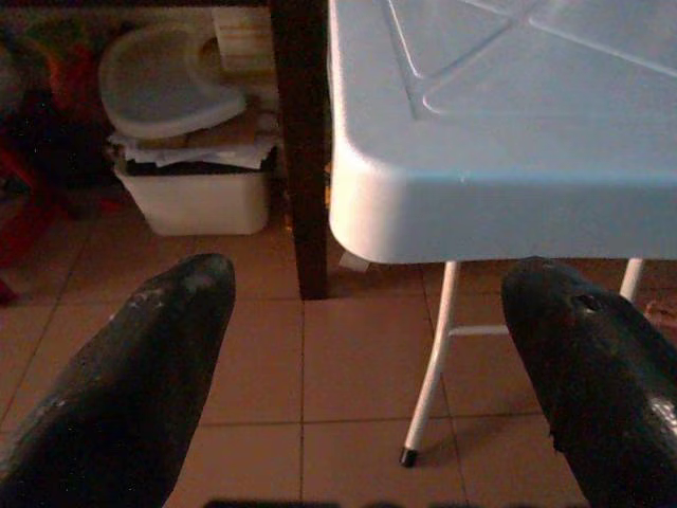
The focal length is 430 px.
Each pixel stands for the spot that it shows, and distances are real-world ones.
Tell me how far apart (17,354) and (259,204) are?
581mm

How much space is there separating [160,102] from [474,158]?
92.0 centimetres

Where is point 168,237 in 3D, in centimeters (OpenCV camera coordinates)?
(-42.0, -3.7, 103.2)

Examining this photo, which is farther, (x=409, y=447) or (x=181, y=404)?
(x=409, y=447)

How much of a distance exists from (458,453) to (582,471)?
2.576ft

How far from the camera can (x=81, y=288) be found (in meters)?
0.941

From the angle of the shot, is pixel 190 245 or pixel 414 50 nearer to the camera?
pixel 414 50

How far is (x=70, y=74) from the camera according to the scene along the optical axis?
0.977 metres

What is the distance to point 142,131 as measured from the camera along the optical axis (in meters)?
0.878

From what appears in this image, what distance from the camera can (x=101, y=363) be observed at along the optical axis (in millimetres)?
60

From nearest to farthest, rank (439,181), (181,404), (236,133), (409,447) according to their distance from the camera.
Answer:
(181,404) → (439,181) → (409,447) → (236,133)

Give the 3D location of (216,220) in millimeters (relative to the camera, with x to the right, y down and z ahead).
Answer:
(-303, -77, 1026)

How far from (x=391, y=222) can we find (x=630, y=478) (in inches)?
4.57

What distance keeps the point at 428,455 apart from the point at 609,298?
2.578ft

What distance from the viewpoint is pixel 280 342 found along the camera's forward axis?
880 mm

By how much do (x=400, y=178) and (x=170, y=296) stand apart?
9.7 cm

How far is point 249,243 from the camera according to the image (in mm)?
1023

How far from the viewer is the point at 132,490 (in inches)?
2.41

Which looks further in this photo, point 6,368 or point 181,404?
point 6,368

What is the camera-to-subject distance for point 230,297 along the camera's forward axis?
3.80 inches

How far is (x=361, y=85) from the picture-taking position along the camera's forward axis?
0.171m

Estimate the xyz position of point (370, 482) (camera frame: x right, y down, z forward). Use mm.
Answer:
(48, 399, 743)

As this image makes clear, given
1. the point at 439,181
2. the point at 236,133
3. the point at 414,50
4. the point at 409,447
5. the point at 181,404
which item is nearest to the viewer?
the point at 181,404
